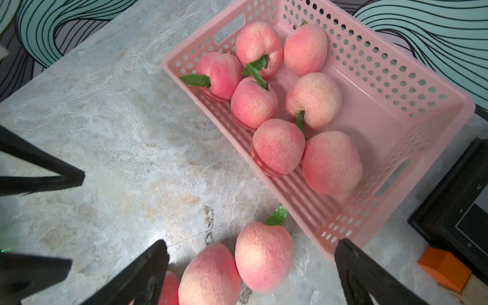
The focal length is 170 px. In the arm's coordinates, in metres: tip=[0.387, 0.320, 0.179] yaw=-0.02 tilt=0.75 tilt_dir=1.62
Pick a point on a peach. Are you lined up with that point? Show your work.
Peach: pixel (333, 164)
Where the gripper would land if it went straight down: (253, 224)
Error right in the image: about 0.098 m
Error up in the image: about 0.067 m
Image right, in the arm's axes = (cos(yaw), sin(yaw)) = (cos(-0.02), sin(-0.02)) = (1.000, -0.020)
Image up, in the arm's axes = (-sin(yaw), cos(yaw)) = (0.020, 1.000)
Move = error right * image right + error up * image up = 0.098 * (1.000, -0.020) + 0.067 * (0.020, 1.000) = (0.099, 0.065) m
Goal = tip + move = (0.387, 0.320) + (0.099, 0.065) = (0.486, 0.385) m
Length of the move = sqrt(0.099^2 + 0.065^2) = 0.118 m
Lined up (within 0.02 m)? 0.118 >= 0.02, so no
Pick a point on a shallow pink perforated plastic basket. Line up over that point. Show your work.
Shallow pink perforated plastic basket: pixel (404, 112)
Where the gripper would land if it went straight down: (253, 224)
Error right in the image: about 0.241 m
Error up in the image: about 0.157 m
Image right, in the arm's axes = (cos(yaw), sin(yaw)) = (cos(-0.02), sin(-0.02)) = (1.000, -0.020)
Image up, in the arm's axes = (-sin(yaw), cos(yaw)) = (0.020, 1.000)
Move = error right * image right + error up * image up = 0.241 * (1.000, -0.020) + 0.157 * (0.020, 1.000) = (0.244, 0.152) m
Goal = tip + move = (0.387, 0.320) + (0.244, 0.152) = (0.631, 0.472) m
Length of the move = sqrt(0.244^2 + 0.152^2) = 0.287 m
Already lined up (within 0.02 m)? 0.287 >= 0.02, so no
